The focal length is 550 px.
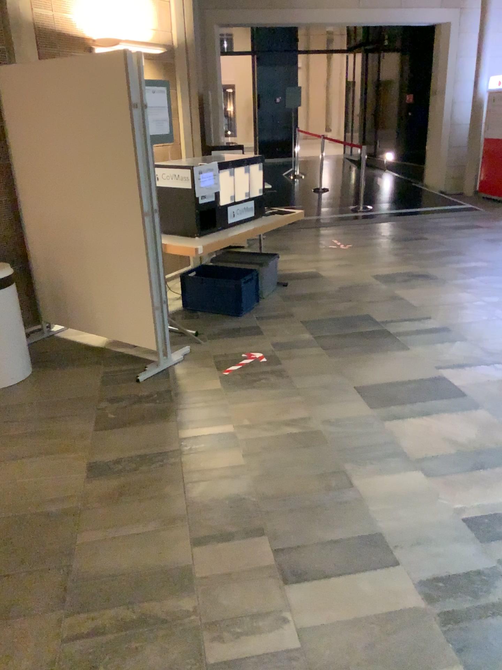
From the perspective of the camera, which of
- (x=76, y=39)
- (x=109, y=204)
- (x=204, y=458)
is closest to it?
(x=204, y=458)

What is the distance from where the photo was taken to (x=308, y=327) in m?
4.38

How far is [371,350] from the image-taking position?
153 inches

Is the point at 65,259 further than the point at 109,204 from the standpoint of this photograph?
Yes

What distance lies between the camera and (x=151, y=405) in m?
3.27

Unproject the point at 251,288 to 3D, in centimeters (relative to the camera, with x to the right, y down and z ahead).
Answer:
(1, -35, 485)

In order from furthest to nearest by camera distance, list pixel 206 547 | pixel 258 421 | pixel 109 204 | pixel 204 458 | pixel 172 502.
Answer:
pixel 109 204
pixel 258 421
pixel 204 458
pixel 172 502
pixel 206 547

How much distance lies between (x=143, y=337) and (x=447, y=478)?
2088mm

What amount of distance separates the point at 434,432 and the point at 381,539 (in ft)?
2.93

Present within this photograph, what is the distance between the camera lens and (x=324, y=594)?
76.0 inches

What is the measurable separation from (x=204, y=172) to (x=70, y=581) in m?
3.11

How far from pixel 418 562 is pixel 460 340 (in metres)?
2.29

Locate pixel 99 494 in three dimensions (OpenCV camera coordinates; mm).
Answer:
(-679, 752, 2496)

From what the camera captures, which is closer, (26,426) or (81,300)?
(26,426)

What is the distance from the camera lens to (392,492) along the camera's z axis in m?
2.43

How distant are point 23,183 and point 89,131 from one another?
0.82 metres

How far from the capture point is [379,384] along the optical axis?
3408 millimetres

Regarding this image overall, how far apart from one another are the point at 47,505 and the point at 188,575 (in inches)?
31.2

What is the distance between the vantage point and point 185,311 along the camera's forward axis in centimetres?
482

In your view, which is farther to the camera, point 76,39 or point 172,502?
point 76,39

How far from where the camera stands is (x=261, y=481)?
2.55 meters

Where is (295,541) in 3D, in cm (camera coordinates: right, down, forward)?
(18, 84, 217)

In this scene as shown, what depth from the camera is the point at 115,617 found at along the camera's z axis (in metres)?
1.87
